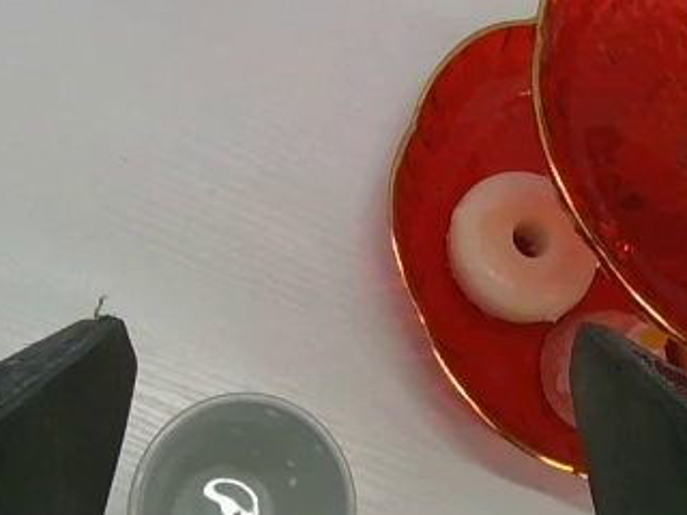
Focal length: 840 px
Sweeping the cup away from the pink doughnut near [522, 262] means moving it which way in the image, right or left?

left

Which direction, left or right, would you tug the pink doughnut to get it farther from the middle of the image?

right

